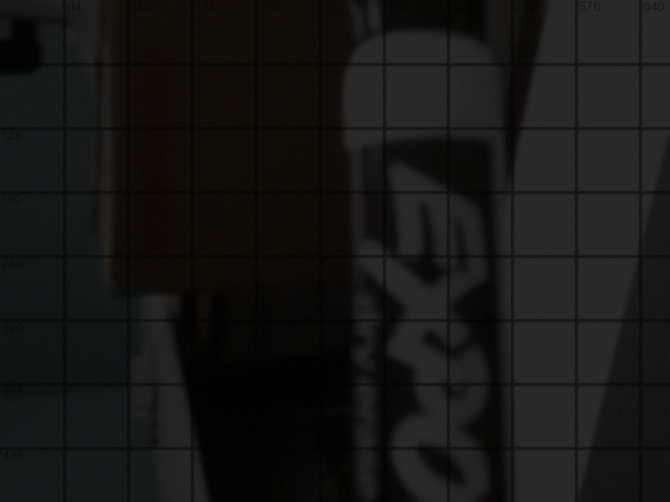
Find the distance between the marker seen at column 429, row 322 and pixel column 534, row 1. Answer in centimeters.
Close to 38.4 centimetres.
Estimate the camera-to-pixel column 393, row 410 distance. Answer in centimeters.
Close to 7.7 centimetres.
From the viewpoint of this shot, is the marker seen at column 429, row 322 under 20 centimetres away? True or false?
True
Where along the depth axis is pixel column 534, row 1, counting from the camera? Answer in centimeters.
Somewhere near 41.1 centimetres.
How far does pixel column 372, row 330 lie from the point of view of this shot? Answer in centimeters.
I'd say 7.8 centimetres.
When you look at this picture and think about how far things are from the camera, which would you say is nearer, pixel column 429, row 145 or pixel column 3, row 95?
Looks like pixel column 429, row 145.
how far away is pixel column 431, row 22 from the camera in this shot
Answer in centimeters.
7.6 centimetres, roughly.
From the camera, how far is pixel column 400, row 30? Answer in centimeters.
Its depth is about 7.6 centimetres.
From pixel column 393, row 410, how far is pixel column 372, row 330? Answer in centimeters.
Best guess: 0.9 centimetres.
